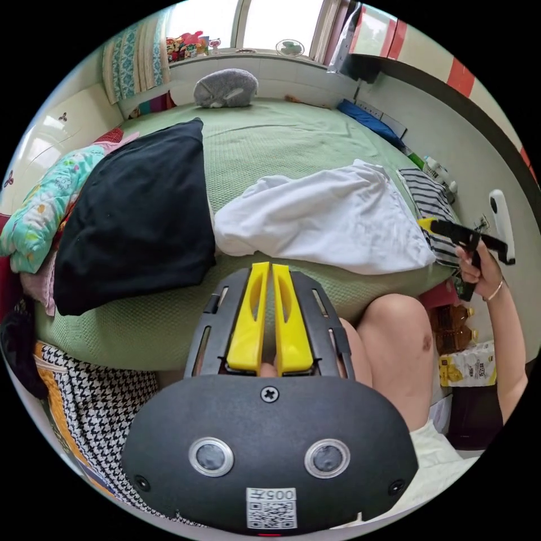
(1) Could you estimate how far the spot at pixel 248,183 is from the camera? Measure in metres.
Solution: roughly 0.382 m
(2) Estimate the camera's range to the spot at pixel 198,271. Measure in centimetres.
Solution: roughly 23.5 cm
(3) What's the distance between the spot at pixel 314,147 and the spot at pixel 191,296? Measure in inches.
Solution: roughly 27.1 in
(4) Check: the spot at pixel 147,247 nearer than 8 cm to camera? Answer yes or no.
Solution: no
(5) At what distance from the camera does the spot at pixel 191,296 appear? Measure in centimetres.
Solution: roughly 27.4 cm
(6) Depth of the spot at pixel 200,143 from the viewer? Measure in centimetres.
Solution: roughly 27.0 cm
